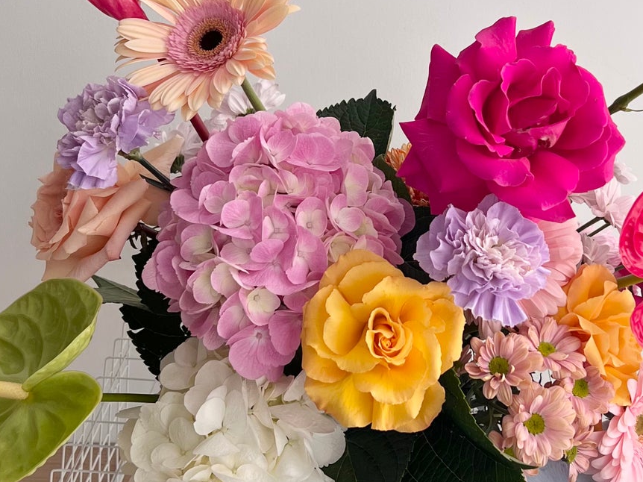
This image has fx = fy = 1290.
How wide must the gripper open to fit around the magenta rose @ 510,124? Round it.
9 centimeters
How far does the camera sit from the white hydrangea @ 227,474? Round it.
61 centimeters
